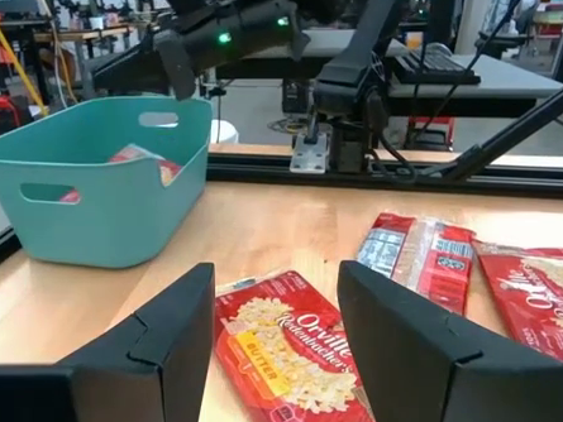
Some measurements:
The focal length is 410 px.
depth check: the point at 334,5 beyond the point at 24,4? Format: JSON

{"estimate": false}

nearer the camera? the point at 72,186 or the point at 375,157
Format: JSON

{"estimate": "point at 72,186"}

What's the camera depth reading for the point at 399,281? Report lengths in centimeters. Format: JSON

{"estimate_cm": 38}

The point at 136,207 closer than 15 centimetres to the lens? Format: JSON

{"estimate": false}

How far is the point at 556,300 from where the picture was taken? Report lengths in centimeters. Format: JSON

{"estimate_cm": 36}

